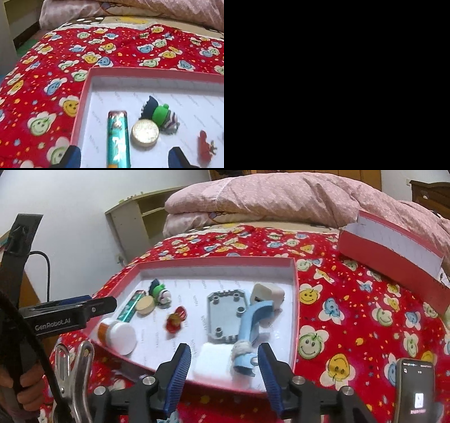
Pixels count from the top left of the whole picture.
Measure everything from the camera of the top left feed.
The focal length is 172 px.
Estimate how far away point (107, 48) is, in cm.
35.3
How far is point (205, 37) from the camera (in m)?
0.444
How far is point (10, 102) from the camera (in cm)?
22.7
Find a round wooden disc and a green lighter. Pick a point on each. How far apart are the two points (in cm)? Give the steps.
Round wooden disc: at (145, 136), depth ≈ 18.4 cm
Green lighter: at (118, 143), depth ≈ 17.8 cm
Offset across the image ≈ 2.9 cm
Depth offset = 18.4 − 17.8 = 0.6 cm
Total distance = √(offset across the image² + depth offset²) = √(2.9² + 0.6²) = 3.0 cm
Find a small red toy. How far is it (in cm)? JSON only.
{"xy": [204, 147], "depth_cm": 17.6}
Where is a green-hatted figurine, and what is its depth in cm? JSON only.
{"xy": [160, 115], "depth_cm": 19.3}
